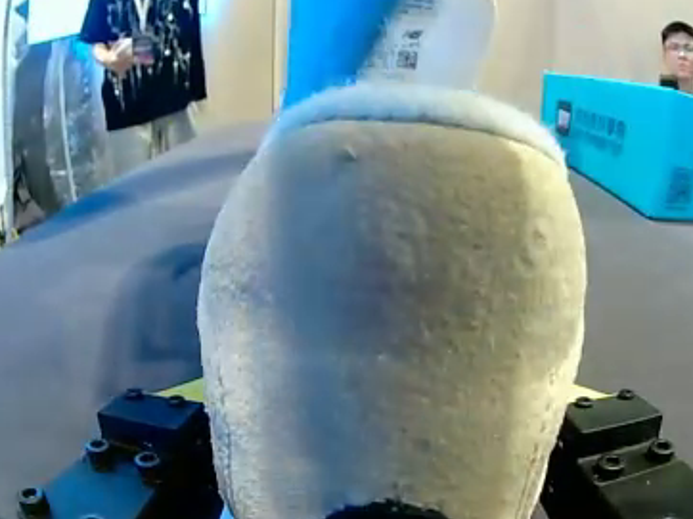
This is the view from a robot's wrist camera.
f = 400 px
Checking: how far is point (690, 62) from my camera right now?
938 mm
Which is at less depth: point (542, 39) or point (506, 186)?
Point (506, 186)
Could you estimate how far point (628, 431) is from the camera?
66 mm
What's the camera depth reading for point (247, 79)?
1865 mm
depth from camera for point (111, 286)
238 mm
